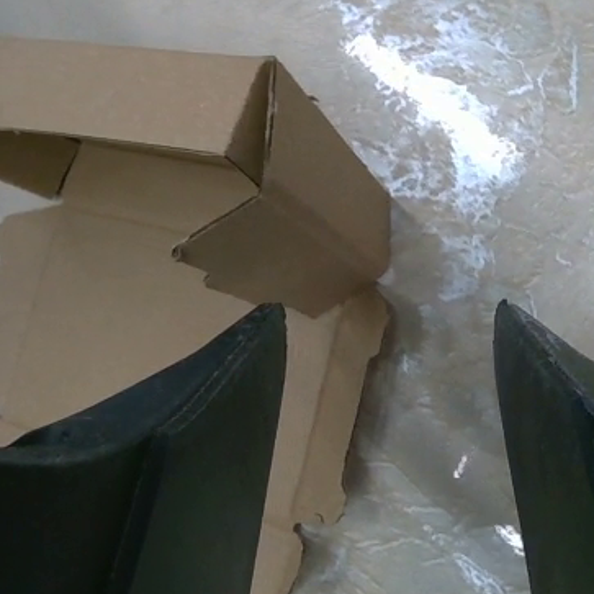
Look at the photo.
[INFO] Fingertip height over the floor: 4.7 cm
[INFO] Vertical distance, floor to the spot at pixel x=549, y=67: 0.0 cm
